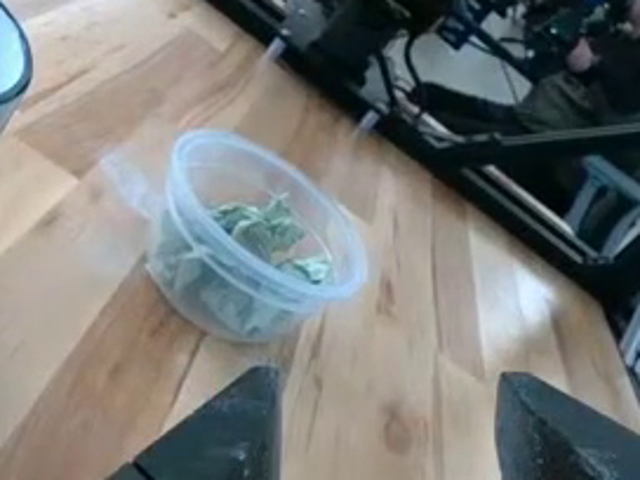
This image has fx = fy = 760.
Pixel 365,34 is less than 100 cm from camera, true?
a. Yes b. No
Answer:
a
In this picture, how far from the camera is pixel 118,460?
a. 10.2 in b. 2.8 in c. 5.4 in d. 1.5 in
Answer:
a
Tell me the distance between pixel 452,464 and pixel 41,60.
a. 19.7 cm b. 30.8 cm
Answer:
b
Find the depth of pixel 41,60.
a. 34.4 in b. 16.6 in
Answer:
b
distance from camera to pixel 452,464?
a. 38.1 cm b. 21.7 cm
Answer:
a
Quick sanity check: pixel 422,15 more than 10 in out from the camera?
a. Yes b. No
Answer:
a
